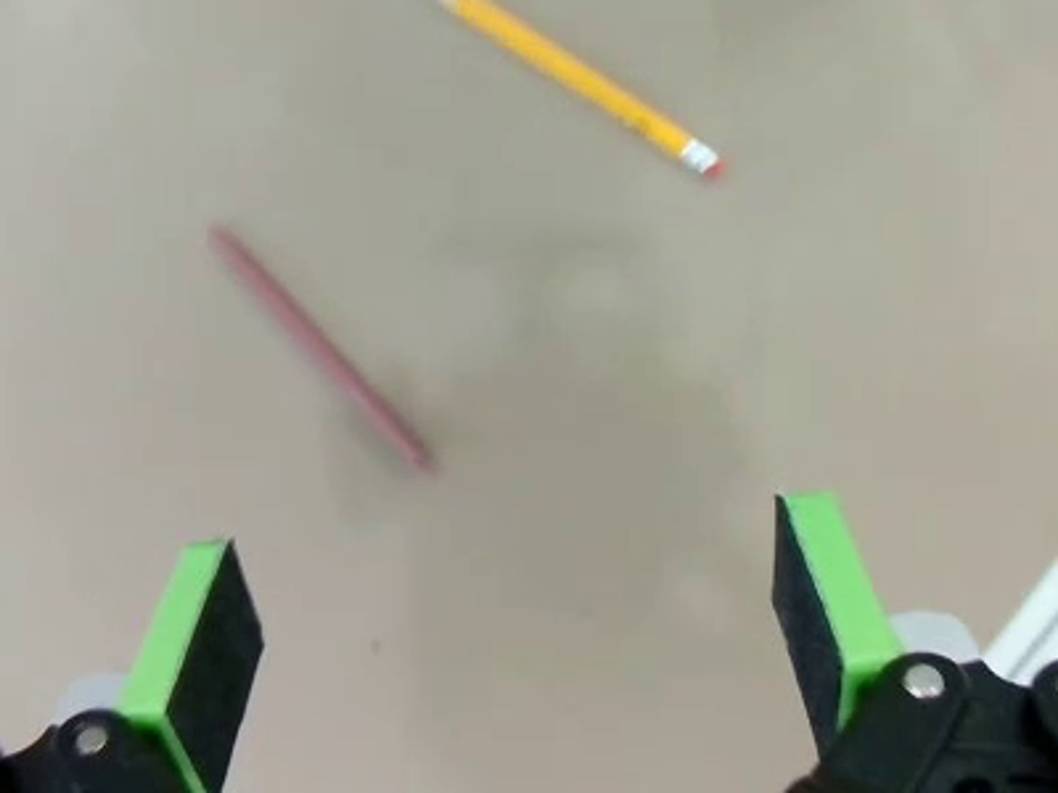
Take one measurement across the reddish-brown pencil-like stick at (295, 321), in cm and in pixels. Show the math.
Actual size ≈ 14.6 cm
Edges: (212, 228), (430, 470)
Size in the image = √((430 - 212)² + (470 - 228)²) = 326 px
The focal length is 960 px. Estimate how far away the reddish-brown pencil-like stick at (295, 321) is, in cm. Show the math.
Distance from the camera = focal length × actual size / size in the image = 960 × 14.6 / 326 = 43.0 cm
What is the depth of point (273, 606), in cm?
41.3
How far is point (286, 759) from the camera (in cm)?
40.9
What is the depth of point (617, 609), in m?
0.400
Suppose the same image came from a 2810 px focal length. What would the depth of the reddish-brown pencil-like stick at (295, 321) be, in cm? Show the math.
Distance from the camera = focal length × actual size / size in the image = 2810 × 14.6 / 326 = 125.8 cm
